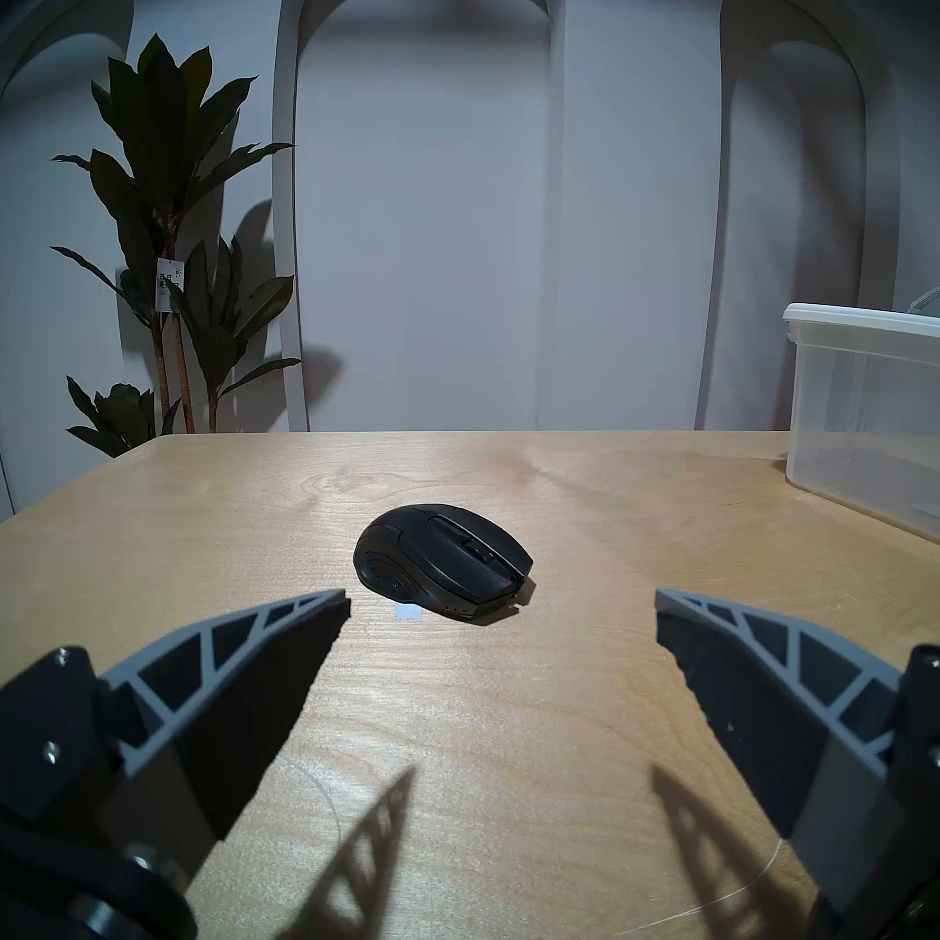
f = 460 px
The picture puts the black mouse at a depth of 0.239 m.
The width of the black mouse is 0.062 m.
